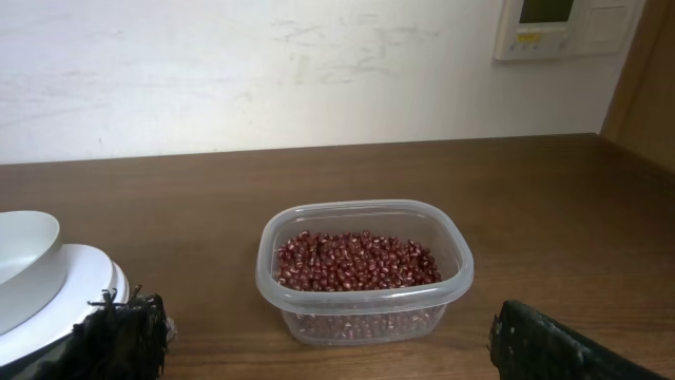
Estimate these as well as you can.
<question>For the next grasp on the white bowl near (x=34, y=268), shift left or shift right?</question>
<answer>left</answer>
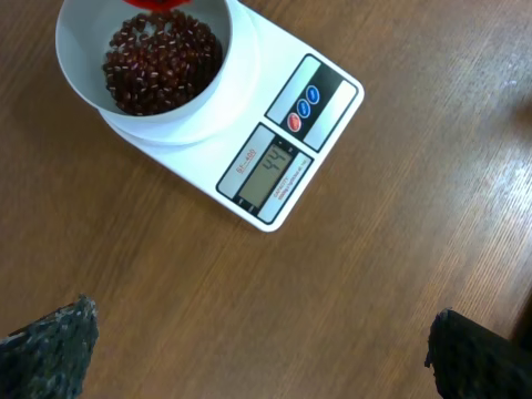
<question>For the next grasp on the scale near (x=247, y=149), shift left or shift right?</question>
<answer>left</answer>
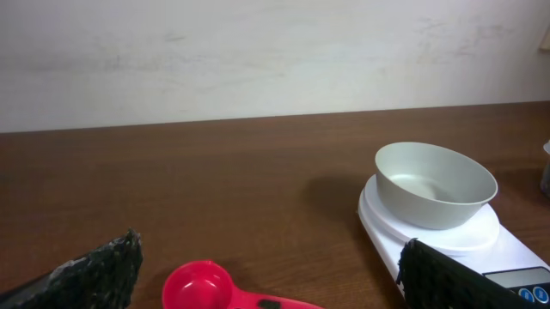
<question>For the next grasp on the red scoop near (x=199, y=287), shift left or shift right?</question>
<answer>left</answer>
